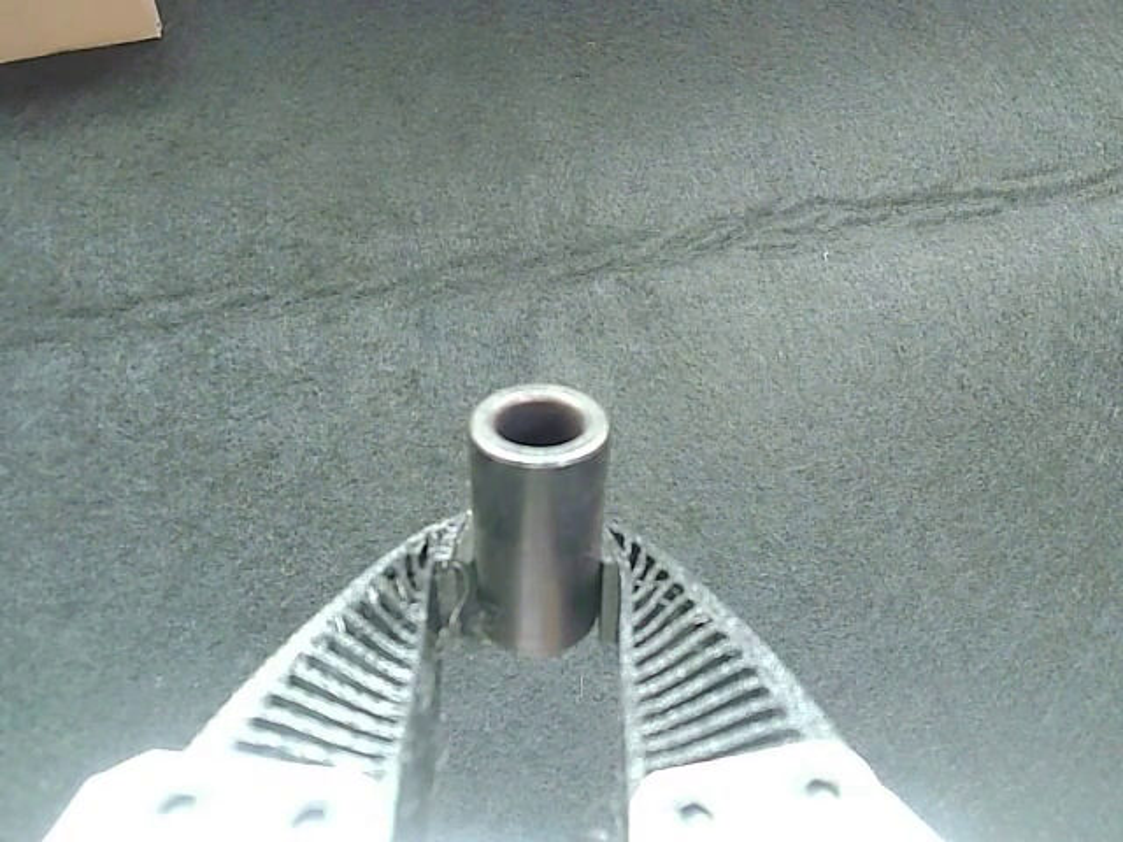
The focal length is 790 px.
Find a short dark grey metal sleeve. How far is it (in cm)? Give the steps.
Location: (539, 437)
Edge pixels: (539, 386), (539, 655)
Span in the image = 655 - 386 = 269 px
Real span ≈ 4.0 cm
Distance = focal length · real span / span in the image = 790 · 4.0 / 269 = 11.7 cm
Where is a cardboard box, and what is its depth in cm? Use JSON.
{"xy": [37, 27], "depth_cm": 25.2}
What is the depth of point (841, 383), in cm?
24.4
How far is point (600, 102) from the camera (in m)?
0.282
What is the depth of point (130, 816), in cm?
7.1
